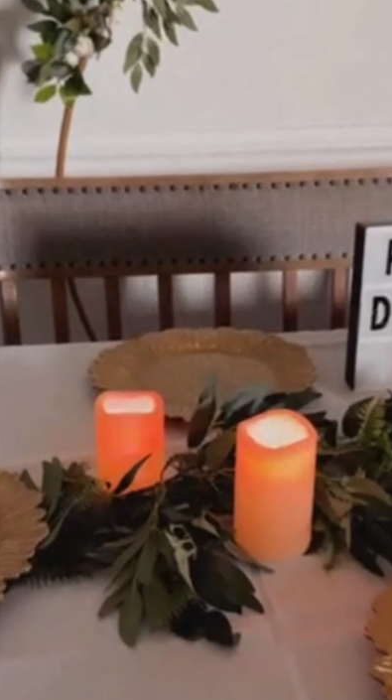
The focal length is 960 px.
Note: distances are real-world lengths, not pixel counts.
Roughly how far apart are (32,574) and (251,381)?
39cm

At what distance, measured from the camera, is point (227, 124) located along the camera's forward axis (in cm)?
162

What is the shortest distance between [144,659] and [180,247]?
783 millimetres

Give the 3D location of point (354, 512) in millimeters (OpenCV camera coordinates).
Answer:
(129, 132, 777)

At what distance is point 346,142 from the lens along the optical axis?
1655mm

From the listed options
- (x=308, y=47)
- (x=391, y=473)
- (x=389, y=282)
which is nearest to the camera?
(x=391, y=473)

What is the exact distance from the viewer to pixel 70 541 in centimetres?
75

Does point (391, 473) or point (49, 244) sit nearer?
point (391, 473)

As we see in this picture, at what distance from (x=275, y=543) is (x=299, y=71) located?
3.45ft

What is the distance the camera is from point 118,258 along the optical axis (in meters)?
1.34

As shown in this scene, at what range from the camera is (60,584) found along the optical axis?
0.73m

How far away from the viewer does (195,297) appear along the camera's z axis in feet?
5.78

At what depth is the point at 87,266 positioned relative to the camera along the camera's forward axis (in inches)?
52.5

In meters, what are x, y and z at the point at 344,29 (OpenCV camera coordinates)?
(0.24, -0.52, 1.58)

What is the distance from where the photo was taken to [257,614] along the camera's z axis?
700mm

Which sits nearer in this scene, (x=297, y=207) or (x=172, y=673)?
(x=172, y=673)

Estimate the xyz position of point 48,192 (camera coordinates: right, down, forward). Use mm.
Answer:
(-200, -213, 1296)

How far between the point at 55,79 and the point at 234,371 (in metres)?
0.62

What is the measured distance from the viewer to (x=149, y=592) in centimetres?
69

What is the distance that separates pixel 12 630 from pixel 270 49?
1.16 m

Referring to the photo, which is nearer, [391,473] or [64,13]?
[391,473]

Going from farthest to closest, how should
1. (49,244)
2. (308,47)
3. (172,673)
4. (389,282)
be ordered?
(308,47)
(49,244)
(389,282)
(172,673)

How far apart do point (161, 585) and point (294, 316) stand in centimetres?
77
